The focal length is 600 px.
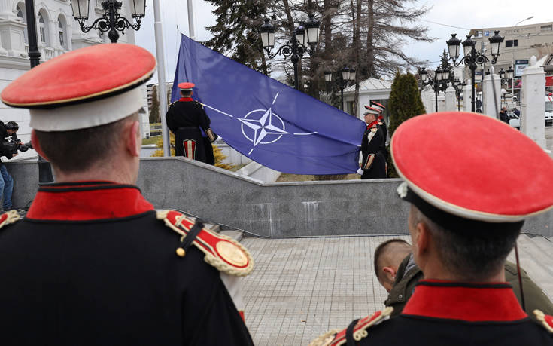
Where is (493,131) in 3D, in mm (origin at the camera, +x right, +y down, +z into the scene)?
(587, -112, 1608)

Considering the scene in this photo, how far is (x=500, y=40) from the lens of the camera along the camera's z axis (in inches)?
777

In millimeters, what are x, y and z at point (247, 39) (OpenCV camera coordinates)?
(-1518, -7069, 31625)

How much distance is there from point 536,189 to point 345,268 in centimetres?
690

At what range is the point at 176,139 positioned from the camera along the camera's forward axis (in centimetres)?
1026

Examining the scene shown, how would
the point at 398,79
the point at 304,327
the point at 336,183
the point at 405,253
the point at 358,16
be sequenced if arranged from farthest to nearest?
the point at 358,16 → the point at 398,79 → the point at 336,183 → the point at 304,327 → the point at 405,253

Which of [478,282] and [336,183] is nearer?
[478,282]

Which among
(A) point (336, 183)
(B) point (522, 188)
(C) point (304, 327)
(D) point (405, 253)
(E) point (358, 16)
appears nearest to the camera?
(B) point (522, 188)

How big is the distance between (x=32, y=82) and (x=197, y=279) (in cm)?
75

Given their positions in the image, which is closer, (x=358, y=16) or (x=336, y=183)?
(x=336, y=183)

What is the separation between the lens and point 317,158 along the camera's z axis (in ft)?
32.6

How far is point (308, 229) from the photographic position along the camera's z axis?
33.3ft

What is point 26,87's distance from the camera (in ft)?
5.69

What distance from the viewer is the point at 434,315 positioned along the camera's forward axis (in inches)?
61.5

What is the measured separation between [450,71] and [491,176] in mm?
35785

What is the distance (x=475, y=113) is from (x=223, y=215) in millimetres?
8634

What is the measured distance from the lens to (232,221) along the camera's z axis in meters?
10.2

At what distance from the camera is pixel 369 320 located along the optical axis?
1.67m

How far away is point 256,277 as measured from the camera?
8.05 m

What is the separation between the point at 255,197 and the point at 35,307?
27.8 ft

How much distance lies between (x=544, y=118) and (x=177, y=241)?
18056mm

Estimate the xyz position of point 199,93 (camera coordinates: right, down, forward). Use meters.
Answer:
(-1.29, -1.34, 10.03)
